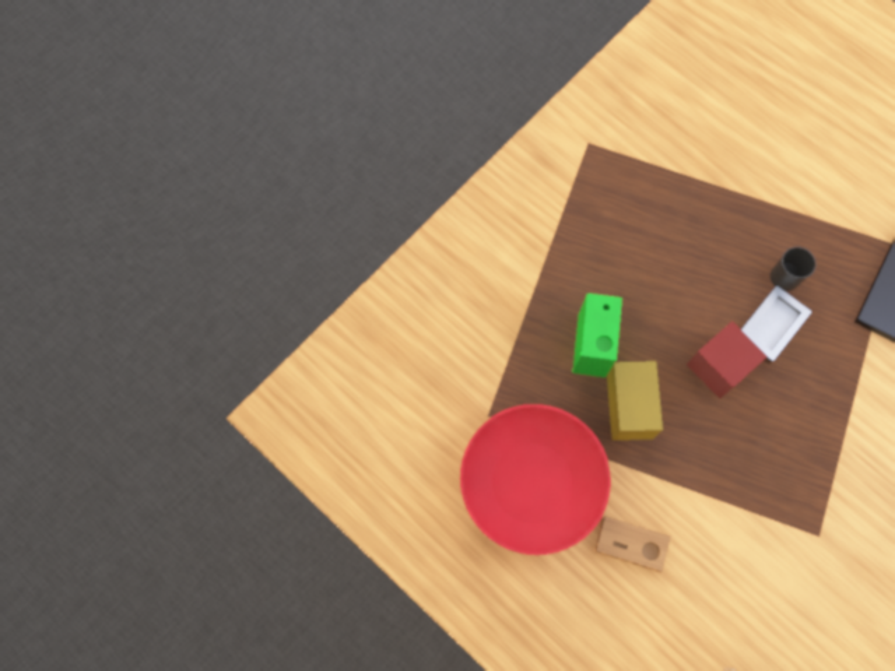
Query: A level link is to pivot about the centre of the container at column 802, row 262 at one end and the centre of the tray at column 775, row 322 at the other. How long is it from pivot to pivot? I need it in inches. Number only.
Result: 2.6
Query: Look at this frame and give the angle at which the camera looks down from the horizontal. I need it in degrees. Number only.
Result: 73
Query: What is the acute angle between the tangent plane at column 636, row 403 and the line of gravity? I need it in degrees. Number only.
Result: 90
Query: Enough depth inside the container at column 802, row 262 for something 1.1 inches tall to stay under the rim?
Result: yes
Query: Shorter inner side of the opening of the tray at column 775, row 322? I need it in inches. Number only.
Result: 1.3
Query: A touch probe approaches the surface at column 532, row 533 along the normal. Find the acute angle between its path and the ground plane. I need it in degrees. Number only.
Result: 63
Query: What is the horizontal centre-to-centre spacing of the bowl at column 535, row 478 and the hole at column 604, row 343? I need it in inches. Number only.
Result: 6.2
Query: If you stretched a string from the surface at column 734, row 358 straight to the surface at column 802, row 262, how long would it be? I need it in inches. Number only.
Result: 6.4
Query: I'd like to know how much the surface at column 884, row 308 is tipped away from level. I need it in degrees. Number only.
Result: 0
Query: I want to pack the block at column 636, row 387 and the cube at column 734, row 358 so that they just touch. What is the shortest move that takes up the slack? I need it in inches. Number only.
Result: 1.8
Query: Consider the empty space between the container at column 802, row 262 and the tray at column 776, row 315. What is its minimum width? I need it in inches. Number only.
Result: 0.2
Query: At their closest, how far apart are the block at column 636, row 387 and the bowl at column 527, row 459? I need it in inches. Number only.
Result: 0.9
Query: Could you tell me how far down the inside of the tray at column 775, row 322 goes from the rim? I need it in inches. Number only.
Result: 0.3
